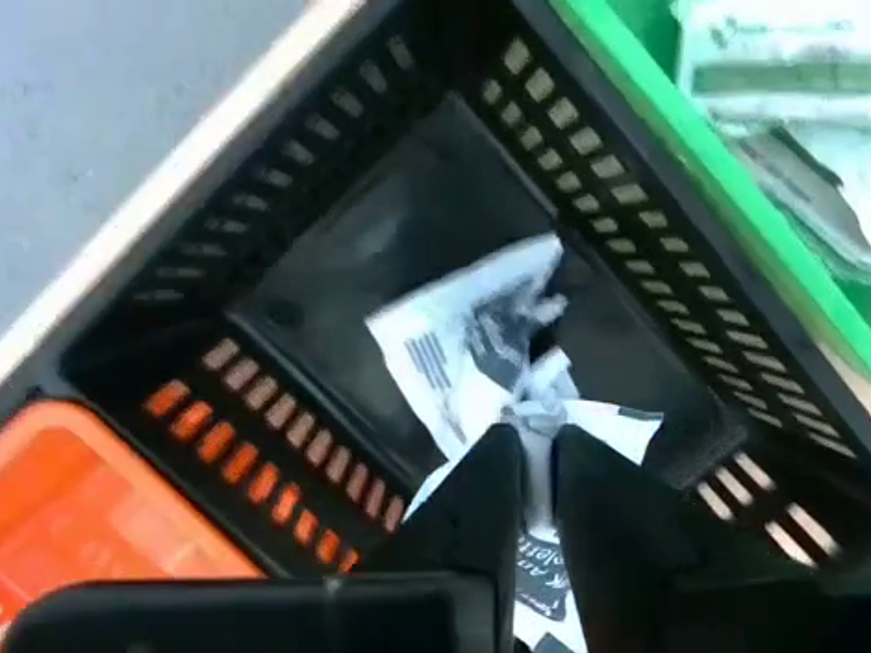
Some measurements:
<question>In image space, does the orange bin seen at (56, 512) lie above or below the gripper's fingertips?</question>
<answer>Below</answer>
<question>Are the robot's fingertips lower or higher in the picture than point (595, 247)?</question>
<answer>Lower</answer>
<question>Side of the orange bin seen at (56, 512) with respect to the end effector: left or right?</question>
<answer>Left</answer>
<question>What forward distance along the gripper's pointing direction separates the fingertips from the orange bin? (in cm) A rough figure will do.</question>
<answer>~5 centimeters</answer>
